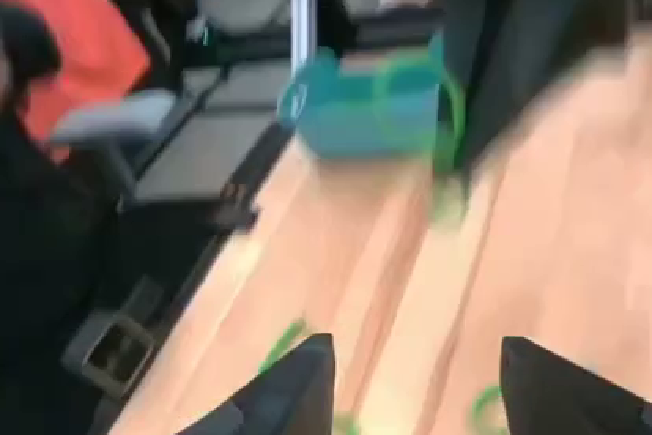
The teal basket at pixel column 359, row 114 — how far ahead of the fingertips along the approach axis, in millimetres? 342 mm
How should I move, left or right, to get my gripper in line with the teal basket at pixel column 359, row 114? left
